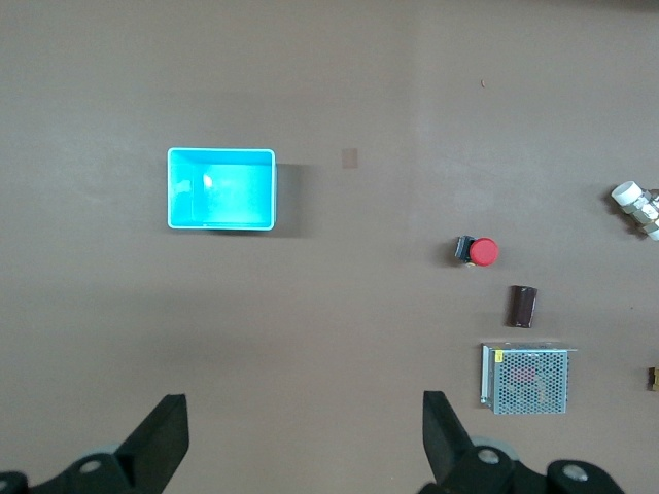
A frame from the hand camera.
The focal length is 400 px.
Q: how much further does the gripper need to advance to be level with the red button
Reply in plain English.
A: Approximately 37.9 cm.
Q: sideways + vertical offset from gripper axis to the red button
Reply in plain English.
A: Needs 21.5 cm to the right and 2.9 cm up to point at the red button.
